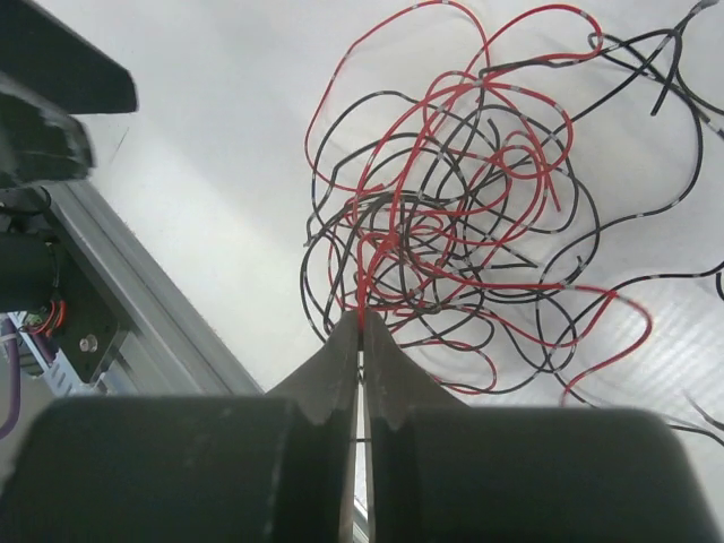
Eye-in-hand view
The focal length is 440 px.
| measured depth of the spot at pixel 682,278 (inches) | 7.1 |
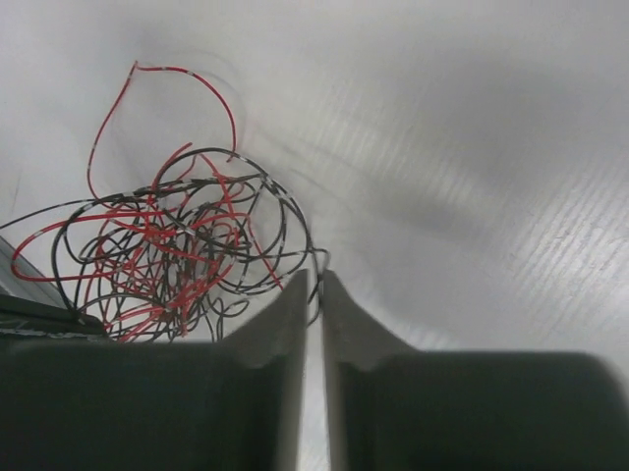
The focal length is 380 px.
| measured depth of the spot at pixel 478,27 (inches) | 6.1 |
